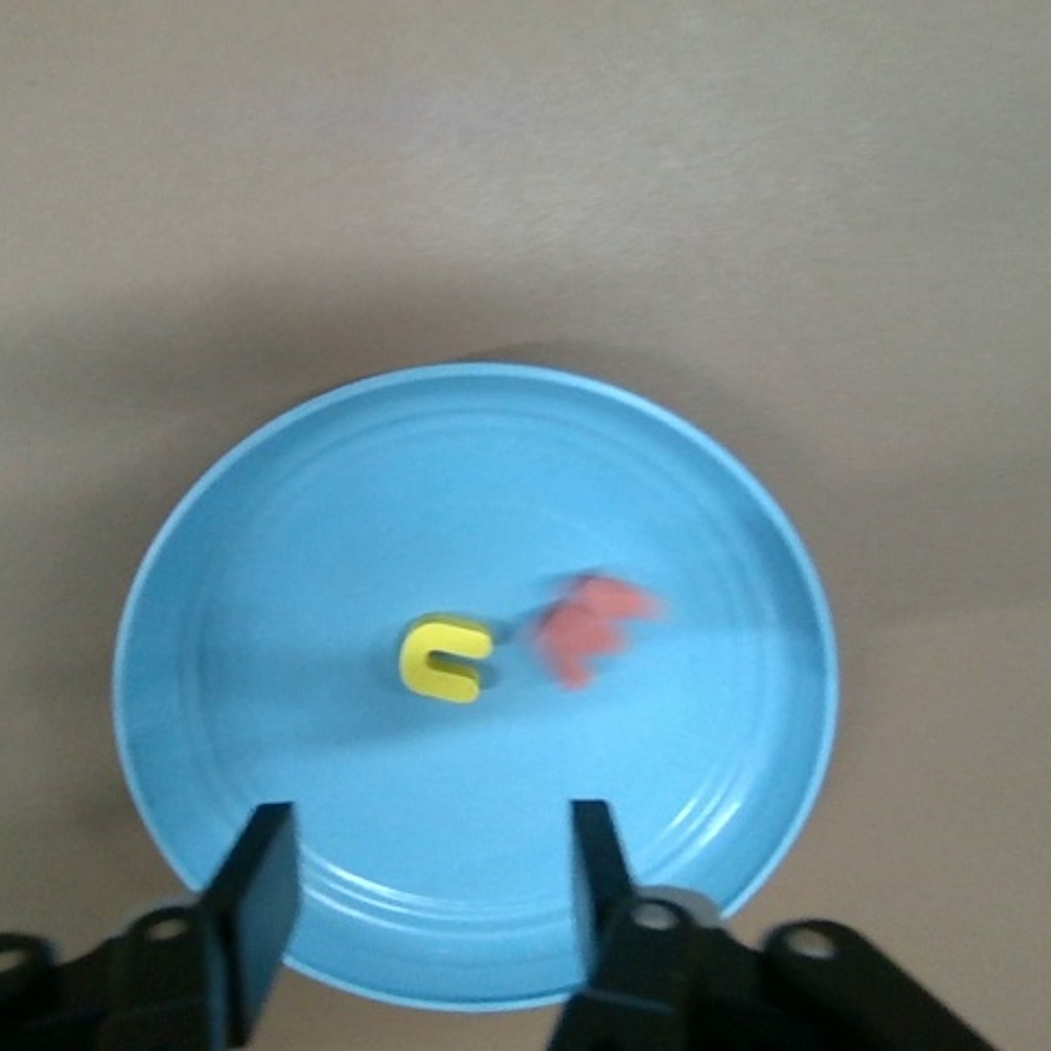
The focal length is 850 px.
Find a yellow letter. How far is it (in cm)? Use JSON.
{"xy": [434, 655], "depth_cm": 24.4}
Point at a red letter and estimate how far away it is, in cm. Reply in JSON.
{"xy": [590, 622], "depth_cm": 24.1}
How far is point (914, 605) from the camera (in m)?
0.248
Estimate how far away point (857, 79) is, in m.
0.208
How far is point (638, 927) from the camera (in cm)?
11.2
